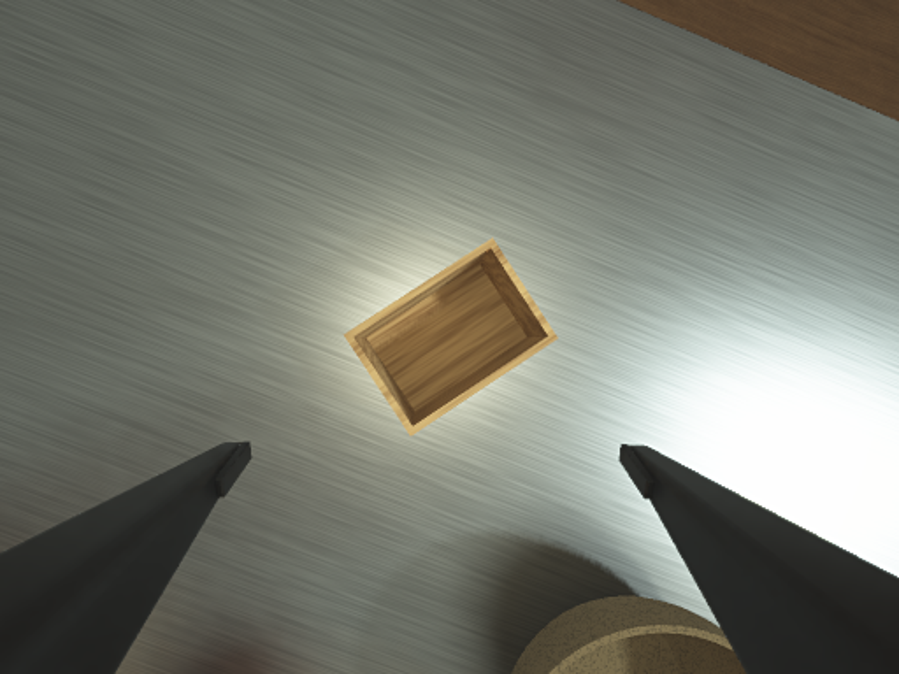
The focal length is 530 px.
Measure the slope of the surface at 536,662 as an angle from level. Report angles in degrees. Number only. 84
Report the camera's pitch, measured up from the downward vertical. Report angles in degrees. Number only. 3
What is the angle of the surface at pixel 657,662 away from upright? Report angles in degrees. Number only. 90
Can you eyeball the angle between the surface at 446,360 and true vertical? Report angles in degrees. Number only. 90
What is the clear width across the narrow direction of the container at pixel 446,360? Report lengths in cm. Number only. 4.5
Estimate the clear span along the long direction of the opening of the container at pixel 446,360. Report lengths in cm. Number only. 6.8
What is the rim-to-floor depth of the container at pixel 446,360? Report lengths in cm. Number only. 4.7
